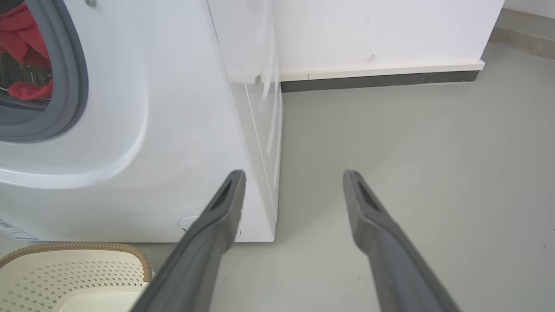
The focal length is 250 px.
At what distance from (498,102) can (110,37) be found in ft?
3.309

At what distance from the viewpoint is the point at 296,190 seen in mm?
622

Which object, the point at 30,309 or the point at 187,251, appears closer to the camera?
the point at 187,251

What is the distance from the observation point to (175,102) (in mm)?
260

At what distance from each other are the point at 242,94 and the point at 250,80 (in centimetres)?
5.9

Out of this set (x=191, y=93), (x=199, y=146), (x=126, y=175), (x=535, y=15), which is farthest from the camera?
(x=535, y=15)

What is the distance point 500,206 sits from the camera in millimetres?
517

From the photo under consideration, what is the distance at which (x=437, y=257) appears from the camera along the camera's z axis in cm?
46.5

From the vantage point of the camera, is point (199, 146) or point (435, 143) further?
point (435, 143)

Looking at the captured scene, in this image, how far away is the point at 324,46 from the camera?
80.7cm

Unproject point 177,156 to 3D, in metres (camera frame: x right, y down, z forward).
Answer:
(-0.127, 0.001, 0.322)

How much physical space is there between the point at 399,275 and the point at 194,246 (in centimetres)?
6.0

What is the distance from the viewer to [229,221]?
8.9 centimetres

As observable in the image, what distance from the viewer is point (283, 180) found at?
0.650 meters

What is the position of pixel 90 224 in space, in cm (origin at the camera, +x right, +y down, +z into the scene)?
(-35.8, 13.2, 47.7)

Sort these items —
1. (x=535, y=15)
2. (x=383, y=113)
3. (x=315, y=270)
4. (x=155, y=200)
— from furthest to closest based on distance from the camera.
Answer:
(x=535, y=15), (x=383, y=113), (x=315, y=270), (x=155, y=200)

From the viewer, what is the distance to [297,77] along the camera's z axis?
885 mm

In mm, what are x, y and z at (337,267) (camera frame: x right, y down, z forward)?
(119, 221, 480)

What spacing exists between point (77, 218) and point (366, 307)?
1.806ft

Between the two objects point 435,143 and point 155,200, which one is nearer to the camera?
point 155,200

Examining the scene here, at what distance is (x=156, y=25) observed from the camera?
206 millimetres

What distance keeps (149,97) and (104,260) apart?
33.3cm

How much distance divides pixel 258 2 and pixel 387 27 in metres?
0.490
